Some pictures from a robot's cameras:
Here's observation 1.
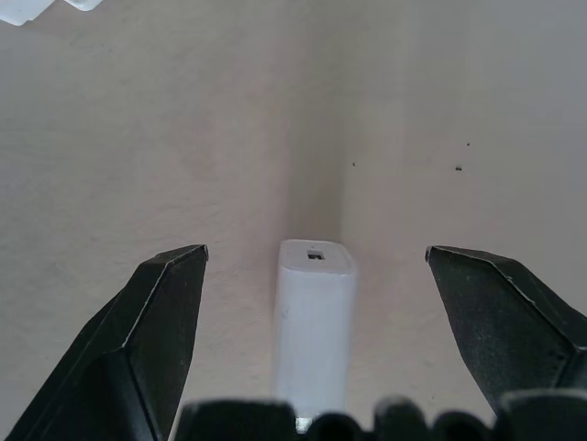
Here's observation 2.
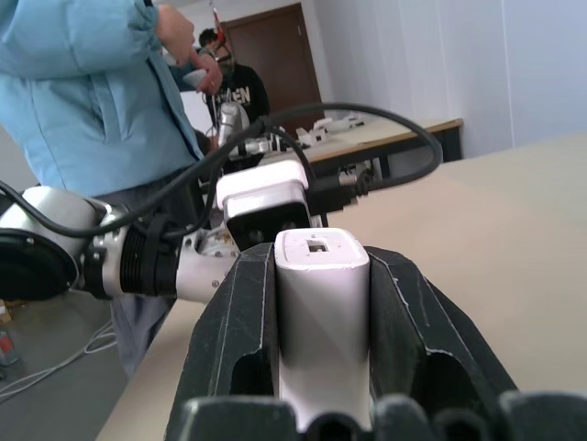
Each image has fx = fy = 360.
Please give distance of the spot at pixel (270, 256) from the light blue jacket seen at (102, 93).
I get 87.2 cm.

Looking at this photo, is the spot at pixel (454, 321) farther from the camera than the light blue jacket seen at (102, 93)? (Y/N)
N

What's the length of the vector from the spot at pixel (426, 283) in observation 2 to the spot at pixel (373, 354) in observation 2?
Estimated: 2.1 cm.

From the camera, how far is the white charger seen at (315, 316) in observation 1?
It's roughly 10.9 cm from the lens.

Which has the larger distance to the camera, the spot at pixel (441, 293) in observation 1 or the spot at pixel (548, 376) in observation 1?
Probably the spot at pixel (441, 293) in observation 1.

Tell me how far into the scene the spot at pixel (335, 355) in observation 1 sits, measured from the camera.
Somewhere near 12.0 cm.

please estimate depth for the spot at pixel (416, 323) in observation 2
About 6.2 cm.

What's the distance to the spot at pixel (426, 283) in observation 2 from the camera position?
Depth: 7.0 cm.

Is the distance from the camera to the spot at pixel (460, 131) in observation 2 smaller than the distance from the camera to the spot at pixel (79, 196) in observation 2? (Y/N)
N

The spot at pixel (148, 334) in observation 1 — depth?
Depth: 6.5 cm.

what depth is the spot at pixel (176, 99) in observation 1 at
About 13.2 cm from the camera.

